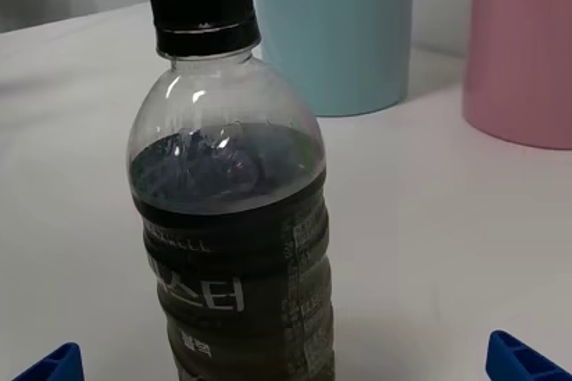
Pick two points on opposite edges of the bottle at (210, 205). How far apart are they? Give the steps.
Real size ≈ 6.2 cm
Edge pixels: (137, 209), (324, 200)
Size in the image = √((324 - 137)² + (209 - 200)²) = 187 px
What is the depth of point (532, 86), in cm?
41.5
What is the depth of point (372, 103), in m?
0.514
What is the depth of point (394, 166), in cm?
42.8
